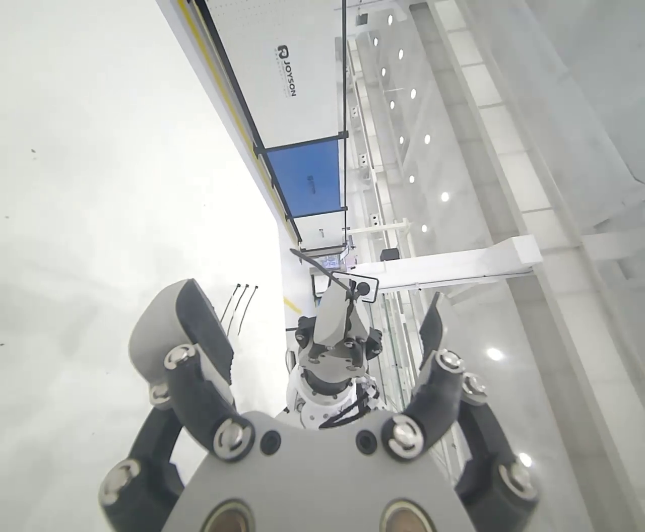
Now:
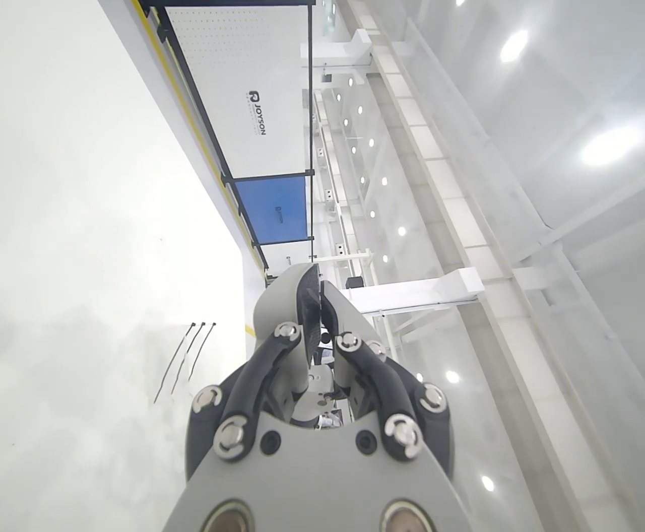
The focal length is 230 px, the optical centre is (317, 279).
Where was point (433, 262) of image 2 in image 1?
[480, 230]
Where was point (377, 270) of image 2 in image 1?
[415, 241]
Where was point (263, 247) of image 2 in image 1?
[296, 219]
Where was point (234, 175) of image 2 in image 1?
[265, 145]
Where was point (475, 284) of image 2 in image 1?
[532, 255]
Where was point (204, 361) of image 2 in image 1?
[250, 319]
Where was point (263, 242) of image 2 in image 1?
[296, 215]
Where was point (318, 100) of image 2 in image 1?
[352, 48]
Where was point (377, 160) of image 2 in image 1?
[420, 115]
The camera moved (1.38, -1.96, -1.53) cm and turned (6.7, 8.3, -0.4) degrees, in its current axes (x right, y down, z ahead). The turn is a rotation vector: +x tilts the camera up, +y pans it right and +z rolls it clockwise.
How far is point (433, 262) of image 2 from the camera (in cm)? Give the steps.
Same point in image 1: (480, 230)
Lens distortion: small
Without the rotation = (480, 230) rotated by (-6.7, -8.3, 0.4) degrees = (432, 261)
Disparity in x = 432 - 433 = -1 px, too small to triangulate
Estimated depth ≈ 381.4 cm
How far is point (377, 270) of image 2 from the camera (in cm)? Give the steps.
Same point in image 1: (415, 241)
Lens distortion: small
Without the rotation = (415, 241) rotated by (-6.7, -8.3, 0.4) degrees = (377, 270)
Disparity in x = 377 - 377 = 0 px, too small to triangulate
Estimated depth ≈ 566.4 cm
